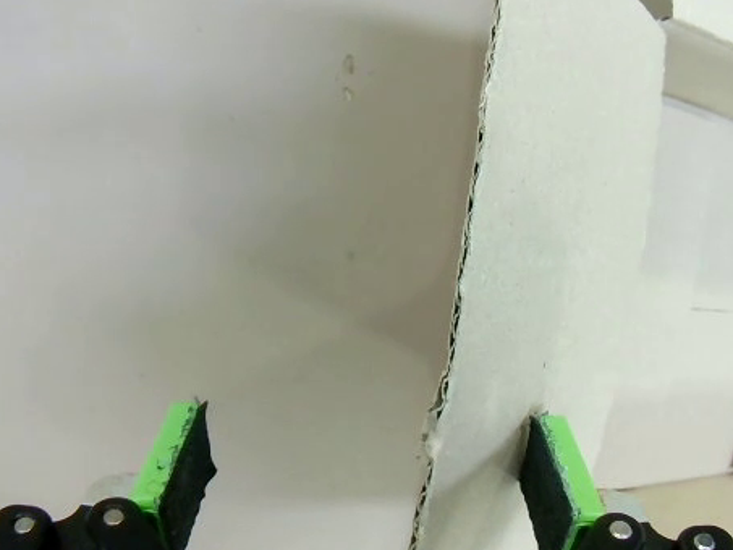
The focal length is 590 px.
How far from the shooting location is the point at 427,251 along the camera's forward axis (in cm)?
29.1

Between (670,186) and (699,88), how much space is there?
0.065 meters

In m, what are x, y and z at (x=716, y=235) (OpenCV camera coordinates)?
(0.218, -0.025, 0.321)

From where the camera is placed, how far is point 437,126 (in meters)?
0.281

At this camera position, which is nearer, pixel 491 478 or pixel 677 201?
pixel 491 478

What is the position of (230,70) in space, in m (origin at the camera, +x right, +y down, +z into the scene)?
(-0.063, -0.096, 0.258)

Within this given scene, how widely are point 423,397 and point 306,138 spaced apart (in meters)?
0.145

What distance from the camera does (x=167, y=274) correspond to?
26.8cm

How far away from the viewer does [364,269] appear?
0.286m

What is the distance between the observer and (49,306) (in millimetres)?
258

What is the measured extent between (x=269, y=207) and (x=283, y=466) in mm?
135

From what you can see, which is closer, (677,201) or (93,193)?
(93,193)

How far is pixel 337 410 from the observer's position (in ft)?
0.972

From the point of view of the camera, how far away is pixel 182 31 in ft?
0.820

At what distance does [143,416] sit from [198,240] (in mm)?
95

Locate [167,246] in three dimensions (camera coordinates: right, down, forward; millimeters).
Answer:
(-94, -13, 266)

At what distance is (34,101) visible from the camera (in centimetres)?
24.1

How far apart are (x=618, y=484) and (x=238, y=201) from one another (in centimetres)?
28.8

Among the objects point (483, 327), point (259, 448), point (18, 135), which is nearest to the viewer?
point (483, 327)

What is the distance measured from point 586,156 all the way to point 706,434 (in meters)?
0.307

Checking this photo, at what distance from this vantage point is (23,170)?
9.65 inches

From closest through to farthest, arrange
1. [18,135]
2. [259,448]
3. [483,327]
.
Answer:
[483,327], [18,135], [259,448]

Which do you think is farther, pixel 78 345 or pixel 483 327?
pixel 78 345
